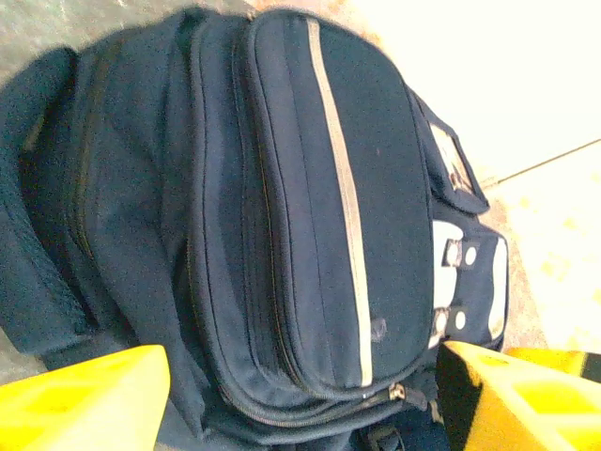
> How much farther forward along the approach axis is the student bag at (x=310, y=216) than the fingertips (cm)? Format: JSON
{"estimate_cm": 10.2}
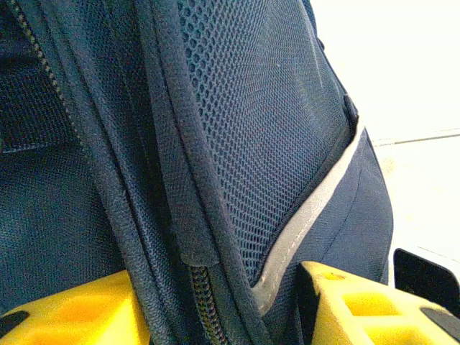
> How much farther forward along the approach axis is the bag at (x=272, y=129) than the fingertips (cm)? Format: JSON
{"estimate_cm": 1.9}
